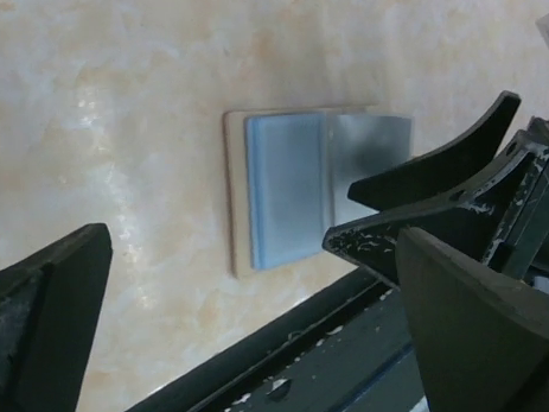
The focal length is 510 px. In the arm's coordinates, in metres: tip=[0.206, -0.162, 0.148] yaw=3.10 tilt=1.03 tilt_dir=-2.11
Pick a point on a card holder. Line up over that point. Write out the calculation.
Card holder: pixel (283, 185)
Going straight down, the gripper lands at: (79, 209)
Offset right in the picture ~ 0.130 m
Offset up in the picture ~ 0.009 m
Picture right, in the arm's axes = (cos(yaw), sin(yaw)) = (cos(3.10), sin(3.10)) = (-0.999, 0.042)
Picture up, in the arm's axes = (-sin(yaw), cos(yaw)) = (-0.042, -0.999)
Move = offset right * picture right + offset up * picture up = 0.130 * (-0.999, 0.042) + 0.009 * (-0.042, -0.999) = (-0.130, -0.004) m
New position = tip + move = (0.206, -0.162) + (-0.130, -0.004) = (0.076, -0.166) m
Length of the move = sqrt((-0.130)**2 + (-0.004)**2) = 0.130 m
Already lined up (within 0.02 m)? 0.130 >= 0.02, so no
